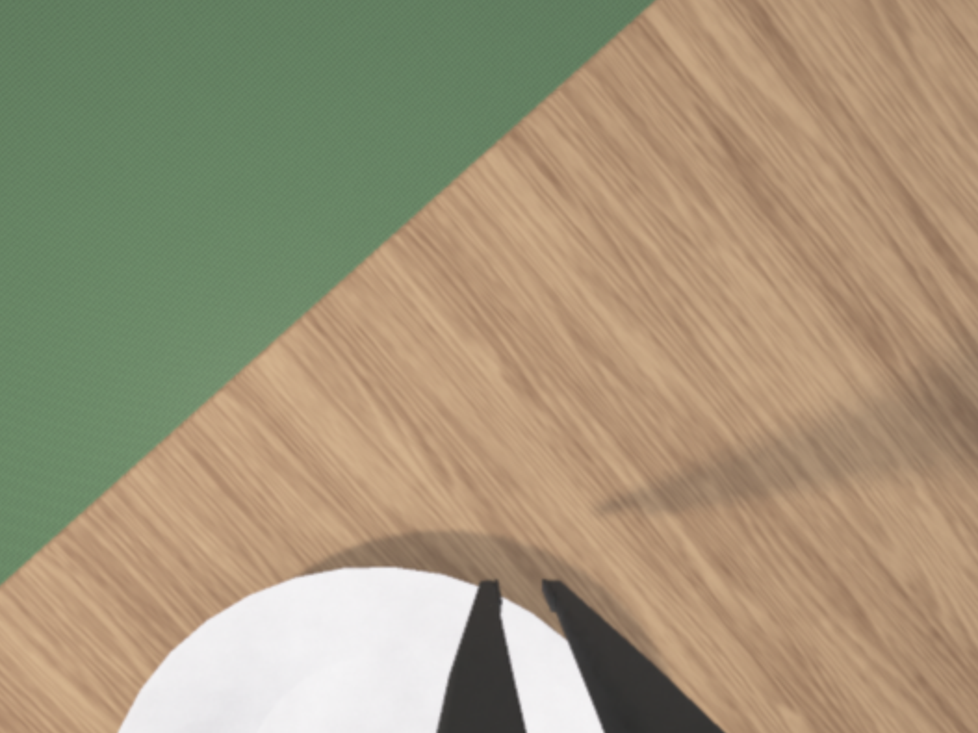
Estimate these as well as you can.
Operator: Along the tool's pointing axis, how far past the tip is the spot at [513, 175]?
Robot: 4.3 centimetres.
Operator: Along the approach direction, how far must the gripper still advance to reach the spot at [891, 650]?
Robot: 4.1 centimetres.
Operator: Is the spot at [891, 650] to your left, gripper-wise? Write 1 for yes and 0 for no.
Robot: 0
